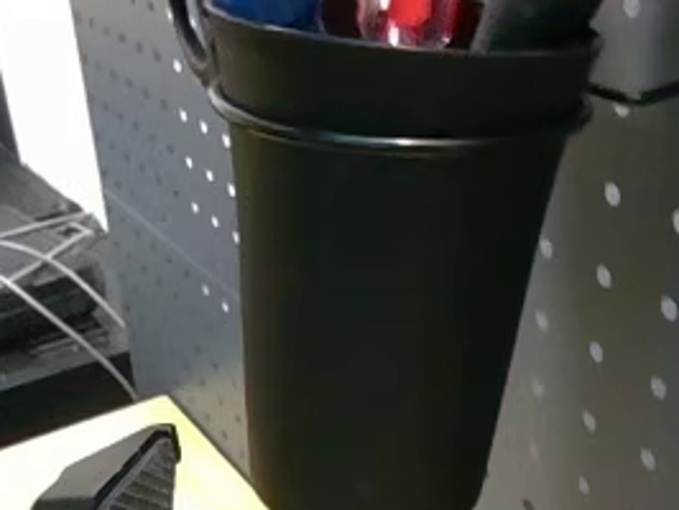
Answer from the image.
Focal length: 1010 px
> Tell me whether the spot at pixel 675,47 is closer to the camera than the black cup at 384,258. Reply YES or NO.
NO
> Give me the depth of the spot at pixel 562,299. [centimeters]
27.3
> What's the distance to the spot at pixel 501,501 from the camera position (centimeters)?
32.6
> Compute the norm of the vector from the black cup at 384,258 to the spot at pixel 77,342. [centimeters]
67.3
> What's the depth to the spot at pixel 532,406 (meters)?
0.298
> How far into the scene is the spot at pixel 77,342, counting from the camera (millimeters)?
821
